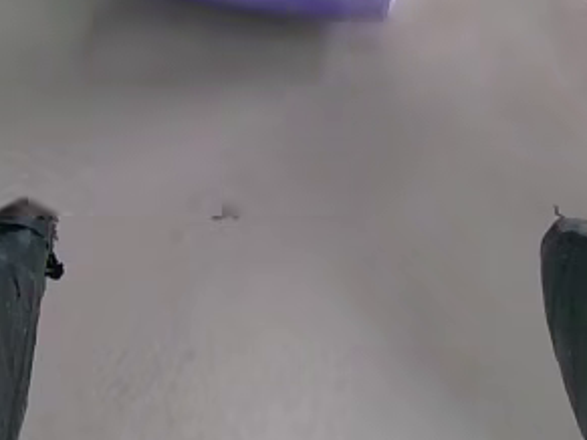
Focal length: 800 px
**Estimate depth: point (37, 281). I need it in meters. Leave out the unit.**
0.096

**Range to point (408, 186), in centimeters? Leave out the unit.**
27.2

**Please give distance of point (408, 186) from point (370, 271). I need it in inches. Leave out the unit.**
1.5

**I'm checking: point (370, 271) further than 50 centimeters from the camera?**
No

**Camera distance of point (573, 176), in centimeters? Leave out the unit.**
28.9

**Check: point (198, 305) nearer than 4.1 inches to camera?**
No

